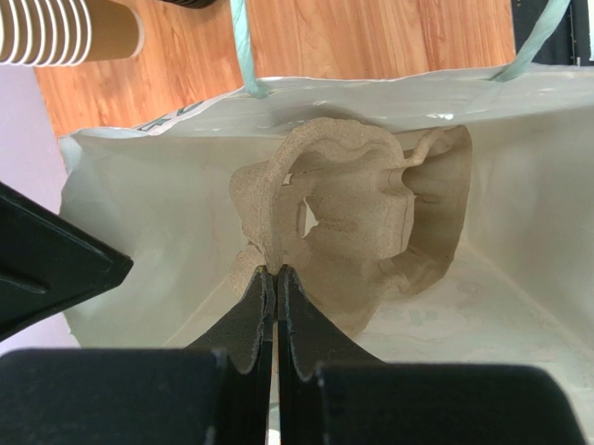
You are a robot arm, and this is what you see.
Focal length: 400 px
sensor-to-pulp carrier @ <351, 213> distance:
17.4 centimetres
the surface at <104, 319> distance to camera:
16.5 centimetres
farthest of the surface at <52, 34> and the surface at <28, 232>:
the surface at <52, 34>
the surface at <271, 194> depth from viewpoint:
13.3 centimetres
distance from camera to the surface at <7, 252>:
11.9 centimetres
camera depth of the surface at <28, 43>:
40.0 centimetres
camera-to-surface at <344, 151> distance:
15.0 centimetres
